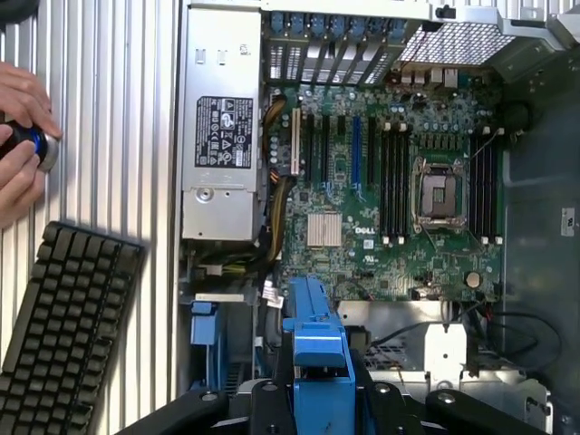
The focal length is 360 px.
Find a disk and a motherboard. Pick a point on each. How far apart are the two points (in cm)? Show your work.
Disk: at (317, 339), depth ≈ 11.2 cm
Motherboard: at (399, 180), depth ≈ 48.0 cm
Difference in the image plane ≈ 16.7 cm
Depth difference = 48.0 - 11.2 = 36.8 cm
Straight-line distance = sqrt(difference in the image plane^2 + depth difference^2) = sqrt(16.7^2 + 36.8^2) = 40.4 cm
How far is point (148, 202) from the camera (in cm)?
48.6
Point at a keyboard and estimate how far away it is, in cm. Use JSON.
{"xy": [64, 326], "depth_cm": 44.4}
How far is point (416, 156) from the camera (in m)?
0.483
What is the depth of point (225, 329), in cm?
41.1
